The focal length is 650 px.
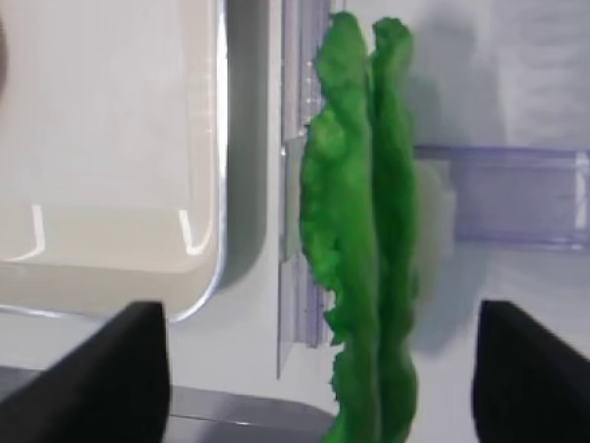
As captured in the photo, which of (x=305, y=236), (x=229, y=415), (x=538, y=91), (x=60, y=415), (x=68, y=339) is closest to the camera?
(x=60, y=415)

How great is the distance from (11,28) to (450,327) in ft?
0.636

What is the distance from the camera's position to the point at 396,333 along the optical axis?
12.7 centimetres

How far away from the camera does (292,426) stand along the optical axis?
520 millimetres

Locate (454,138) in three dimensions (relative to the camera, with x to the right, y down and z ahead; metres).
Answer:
(0.054, -0.028, 0.217)

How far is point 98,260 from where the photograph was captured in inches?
10.23

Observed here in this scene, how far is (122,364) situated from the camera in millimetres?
98

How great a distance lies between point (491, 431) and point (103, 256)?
0.606 ft

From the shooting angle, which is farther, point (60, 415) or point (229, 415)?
point (229, 415)

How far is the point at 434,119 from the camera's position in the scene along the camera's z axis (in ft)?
0.713

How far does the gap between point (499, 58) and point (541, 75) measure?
1.4cm

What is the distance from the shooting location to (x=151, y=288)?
0.248 m

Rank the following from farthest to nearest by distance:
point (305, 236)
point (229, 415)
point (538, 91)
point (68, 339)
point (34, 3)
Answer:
1. point (229, 415)
2. point (68, 339)
3. point (34, 3)
4. point (538, 91)
5. point (305, 236)

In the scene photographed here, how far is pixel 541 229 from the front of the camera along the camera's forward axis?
21.8 cm

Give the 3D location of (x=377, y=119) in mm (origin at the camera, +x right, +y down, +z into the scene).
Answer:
(17, -21, 133)

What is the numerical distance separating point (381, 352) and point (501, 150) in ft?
0.370

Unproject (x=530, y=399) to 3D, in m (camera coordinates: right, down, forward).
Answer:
(0.034, 0.026, 0.094)

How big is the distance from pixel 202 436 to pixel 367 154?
0.474m

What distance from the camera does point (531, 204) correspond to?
0.217 metres

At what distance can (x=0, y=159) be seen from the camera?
0.259 meters

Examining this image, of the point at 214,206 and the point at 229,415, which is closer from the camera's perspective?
the point at 214,206

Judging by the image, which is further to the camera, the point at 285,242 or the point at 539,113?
the point at 285,242

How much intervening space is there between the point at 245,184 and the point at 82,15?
3.29 inches
